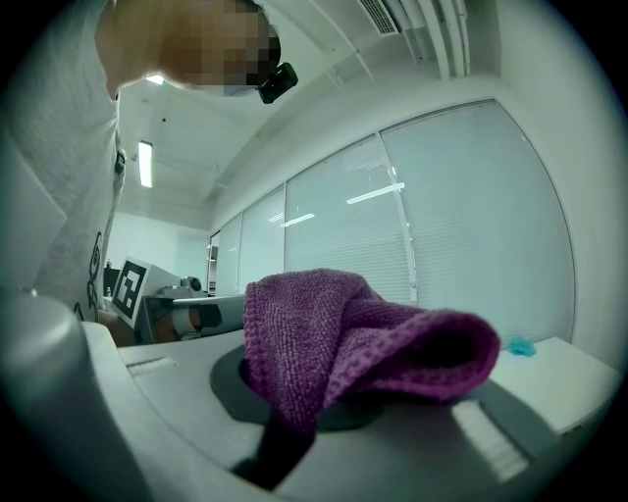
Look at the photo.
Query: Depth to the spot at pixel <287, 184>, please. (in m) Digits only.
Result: 1.69
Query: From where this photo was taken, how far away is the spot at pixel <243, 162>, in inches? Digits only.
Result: 106
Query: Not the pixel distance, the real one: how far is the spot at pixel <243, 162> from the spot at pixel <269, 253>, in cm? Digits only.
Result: 226
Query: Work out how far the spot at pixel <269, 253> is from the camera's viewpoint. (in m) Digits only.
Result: 1.72
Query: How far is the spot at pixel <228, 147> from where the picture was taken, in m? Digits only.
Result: 2.19
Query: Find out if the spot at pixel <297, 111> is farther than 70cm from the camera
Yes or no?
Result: yes
